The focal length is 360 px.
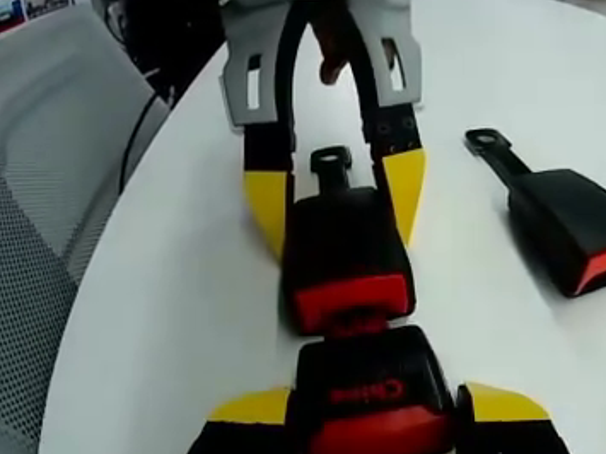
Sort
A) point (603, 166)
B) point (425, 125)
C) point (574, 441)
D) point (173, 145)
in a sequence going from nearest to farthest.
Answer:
point (574, 441), point (603, 166), point (425, 125), point (173, 145)

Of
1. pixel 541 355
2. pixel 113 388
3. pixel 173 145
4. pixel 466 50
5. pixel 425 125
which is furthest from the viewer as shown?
pixel 466 50

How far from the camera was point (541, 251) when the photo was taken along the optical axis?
0.152 meters

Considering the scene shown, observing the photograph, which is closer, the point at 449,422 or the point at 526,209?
the point at 449,422

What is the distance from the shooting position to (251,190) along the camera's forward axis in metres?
0.179

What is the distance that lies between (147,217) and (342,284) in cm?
18.4

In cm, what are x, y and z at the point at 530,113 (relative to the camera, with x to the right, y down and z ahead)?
(20.5, -10.8, 27.5)

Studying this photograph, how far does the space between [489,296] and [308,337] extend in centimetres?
8.6

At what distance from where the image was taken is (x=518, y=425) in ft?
0.227

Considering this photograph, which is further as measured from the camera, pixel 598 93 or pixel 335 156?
pixel 598 93

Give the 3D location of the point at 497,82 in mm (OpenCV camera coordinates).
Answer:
(210, -164, 338)

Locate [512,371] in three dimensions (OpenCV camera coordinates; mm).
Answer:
(83, 59, 120)

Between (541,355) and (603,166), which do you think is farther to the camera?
(603,166)

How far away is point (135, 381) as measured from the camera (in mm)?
156

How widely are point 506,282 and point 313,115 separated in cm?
24.4

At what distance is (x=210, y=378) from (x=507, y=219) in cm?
17.8

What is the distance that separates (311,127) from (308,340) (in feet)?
0.695

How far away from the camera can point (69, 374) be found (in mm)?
165

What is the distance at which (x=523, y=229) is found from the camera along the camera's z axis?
0.172 meters

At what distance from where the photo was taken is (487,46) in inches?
17.81

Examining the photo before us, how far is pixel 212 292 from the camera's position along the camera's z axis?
19.0 centimetres

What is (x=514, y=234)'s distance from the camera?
0.174 meters

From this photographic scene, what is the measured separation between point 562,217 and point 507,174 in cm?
7.3
